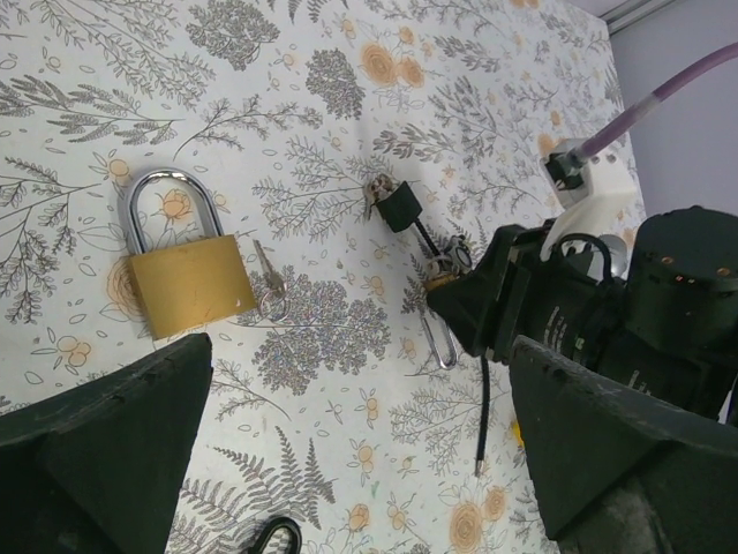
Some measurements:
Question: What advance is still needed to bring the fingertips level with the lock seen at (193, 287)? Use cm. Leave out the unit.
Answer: 10.6

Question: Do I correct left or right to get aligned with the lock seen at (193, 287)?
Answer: left

